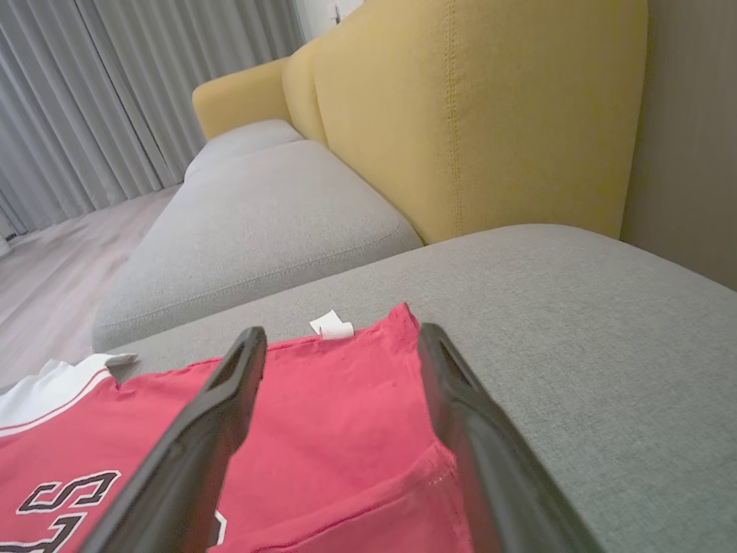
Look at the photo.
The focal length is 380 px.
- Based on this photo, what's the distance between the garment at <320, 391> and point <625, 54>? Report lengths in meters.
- 0.559 meters.
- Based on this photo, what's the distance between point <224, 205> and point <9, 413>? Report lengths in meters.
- 0.561 meters.
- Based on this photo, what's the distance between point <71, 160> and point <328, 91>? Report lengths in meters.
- 2.908 meters.
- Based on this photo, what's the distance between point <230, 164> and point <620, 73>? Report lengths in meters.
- 1.066 meters.
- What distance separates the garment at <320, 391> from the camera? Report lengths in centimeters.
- 25.7 centimeters.
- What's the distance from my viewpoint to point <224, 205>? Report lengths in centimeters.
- 79.6 centimeters.
